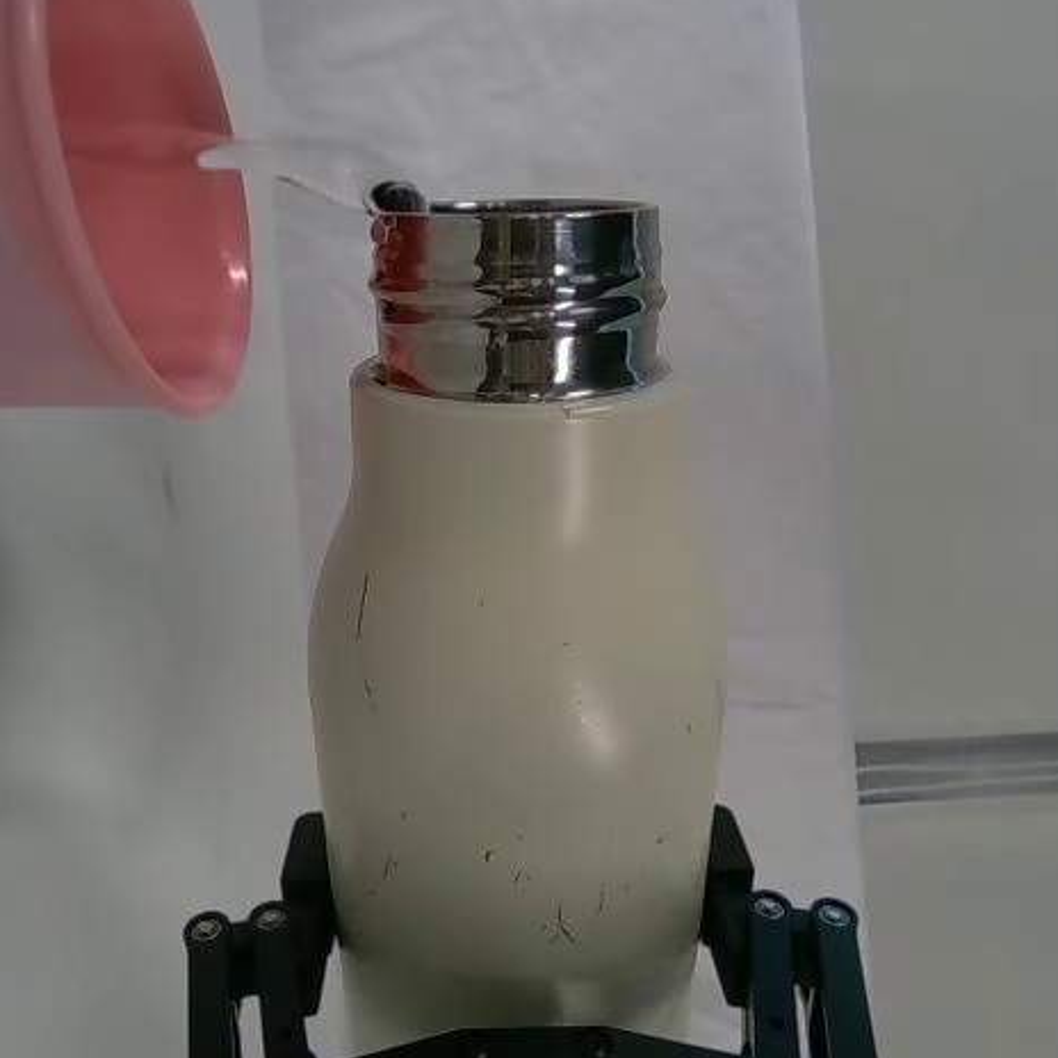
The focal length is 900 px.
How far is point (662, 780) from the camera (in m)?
0.139
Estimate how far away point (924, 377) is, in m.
0.746
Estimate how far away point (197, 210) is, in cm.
15.2
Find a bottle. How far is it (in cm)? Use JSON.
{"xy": [521, 630], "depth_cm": 12.6}
